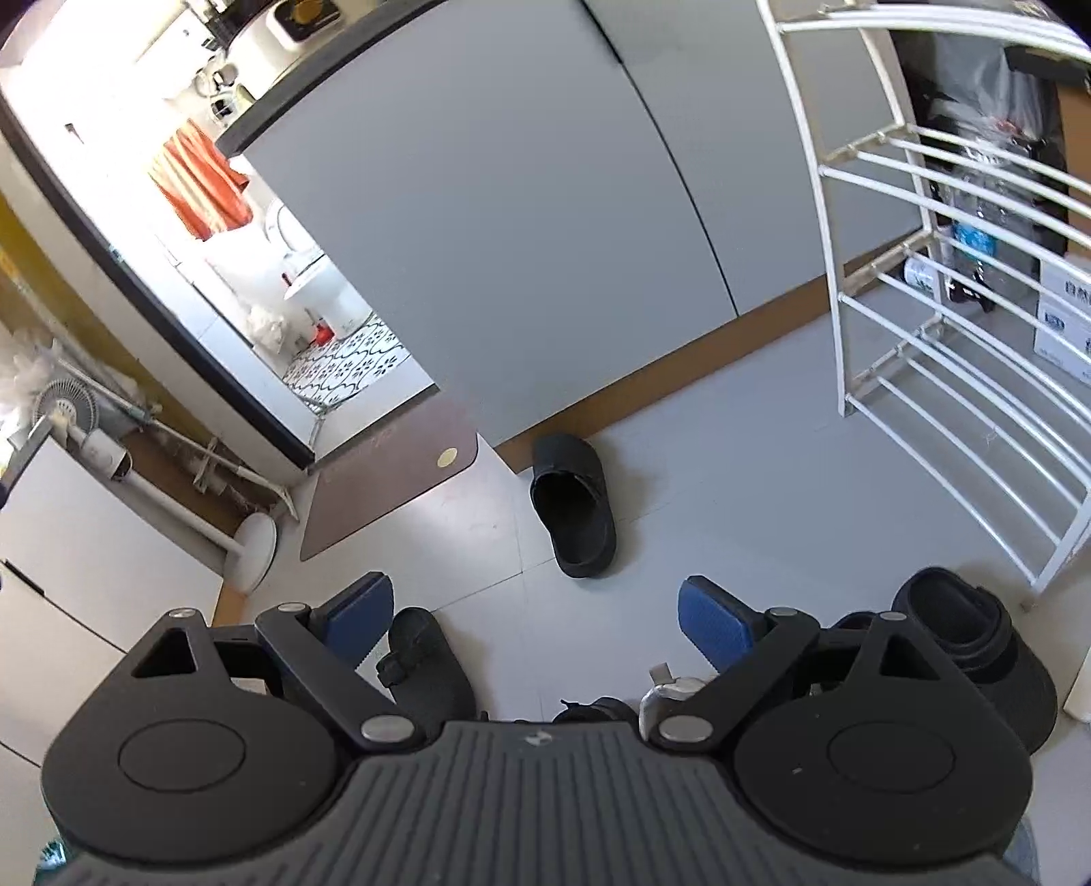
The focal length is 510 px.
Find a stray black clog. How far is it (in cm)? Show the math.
Position in the image: (573, 508)
Edge pixels: (537, 513), (609, 497)
Size in pixels = sqrt((609 - 537)^2 + (513 - 497)^2) = 74 px
Actual size: about 11.0 cm
Depth = focal length * actual size / size in pixels = 510 * 11.0 / 74 = 75.8 cm
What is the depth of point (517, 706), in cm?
63.9
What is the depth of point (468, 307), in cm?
70.5
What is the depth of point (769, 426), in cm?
71.7
